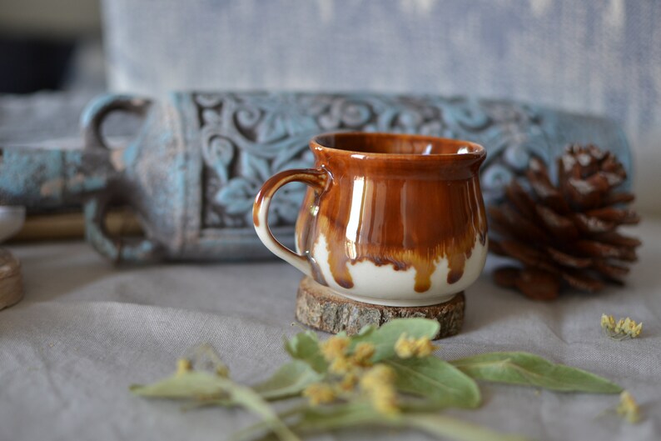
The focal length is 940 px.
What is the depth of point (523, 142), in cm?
48.3
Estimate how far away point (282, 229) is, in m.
0.467
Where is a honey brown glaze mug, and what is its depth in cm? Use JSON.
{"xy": [386, 217], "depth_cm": 36.8}
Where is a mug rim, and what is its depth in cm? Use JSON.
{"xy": [401, 156], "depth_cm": 36.1}
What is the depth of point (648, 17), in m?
0.564
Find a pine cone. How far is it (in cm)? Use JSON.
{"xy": [565, 225], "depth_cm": 43.1}
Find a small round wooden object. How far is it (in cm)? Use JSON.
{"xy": [368, 313], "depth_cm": 37.9}
